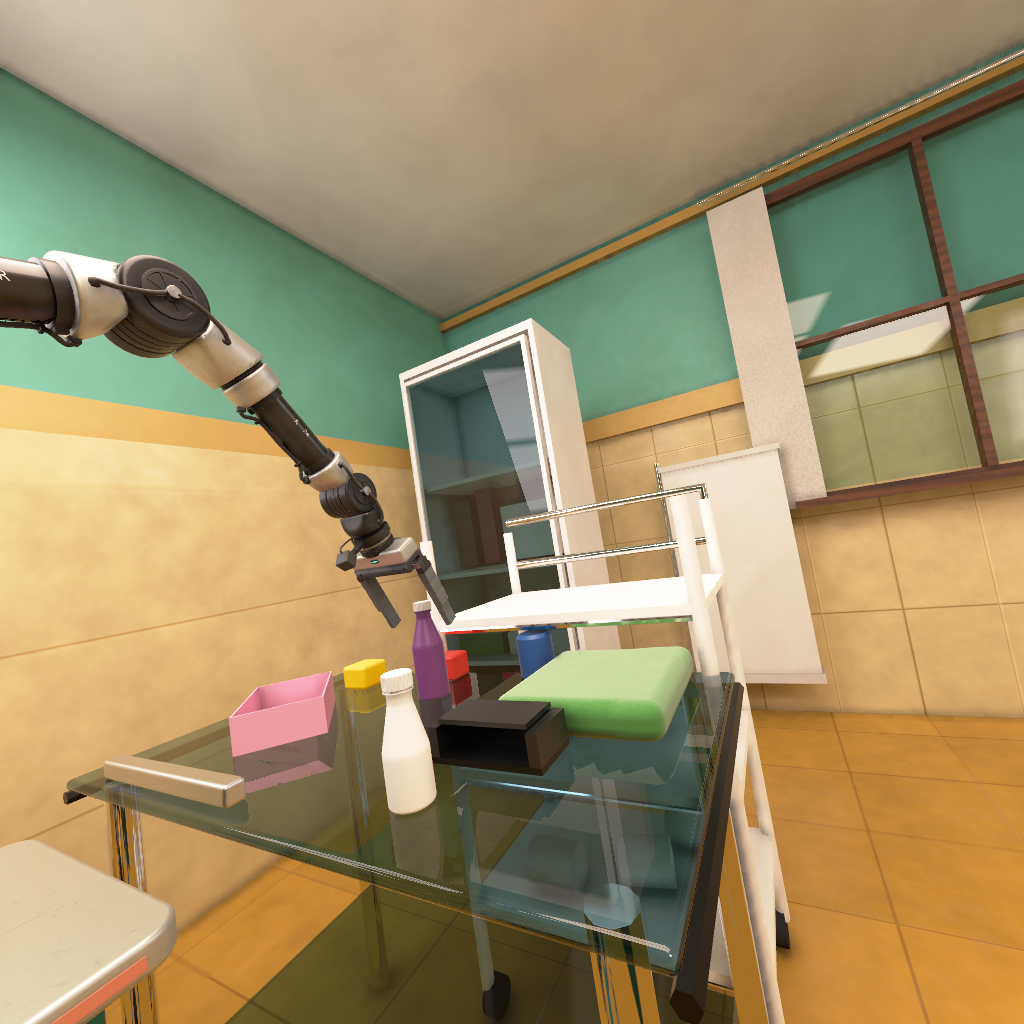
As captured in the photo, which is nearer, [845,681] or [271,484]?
[271,484]

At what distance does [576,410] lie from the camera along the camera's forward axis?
6.805 feet

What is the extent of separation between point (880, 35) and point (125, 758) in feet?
9.90

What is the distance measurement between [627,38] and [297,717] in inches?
87.00

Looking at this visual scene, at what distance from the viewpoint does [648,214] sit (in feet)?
7.94

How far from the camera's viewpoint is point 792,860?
126.8 cm

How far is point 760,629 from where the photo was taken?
2034 millimetres

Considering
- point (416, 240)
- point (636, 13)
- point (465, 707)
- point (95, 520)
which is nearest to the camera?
point (465, 707)

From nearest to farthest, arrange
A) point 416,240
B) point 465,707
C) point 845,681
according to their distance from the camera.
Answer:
point 465,707 → point 845,681 → point 416,240

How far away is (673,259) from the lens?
241.6 centimetres

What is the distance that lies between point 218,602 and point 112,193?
4.693 ft

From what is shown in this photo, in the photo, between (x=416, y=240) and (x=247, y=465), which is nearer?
(x=247, y=465)

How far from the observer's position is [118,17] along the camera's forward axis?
4.176ft

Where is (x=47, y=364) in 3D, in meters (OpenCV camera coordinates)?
(-1.343, -0.426, 1.321)

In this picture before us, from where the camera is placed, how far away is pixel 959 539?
6.175 feet

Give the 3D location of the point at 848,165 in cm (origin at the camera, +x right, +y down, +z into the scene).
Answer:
(144.4, -148.6, 196.0)

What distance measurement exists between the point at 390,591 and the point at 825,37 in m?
2.81

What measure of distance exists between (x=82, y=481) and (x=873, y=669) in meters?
3.05

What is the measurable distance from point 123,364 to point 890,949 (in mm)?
2564

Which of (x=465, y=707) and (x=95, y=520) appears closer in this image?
(x=465, y=707)

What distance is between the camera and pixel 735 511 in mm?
2078

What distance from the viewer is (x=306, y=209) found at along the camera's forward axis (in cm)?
203.7

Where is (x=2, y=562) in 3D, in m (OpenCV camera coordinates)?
(-1.313, 0.130, 1.177)
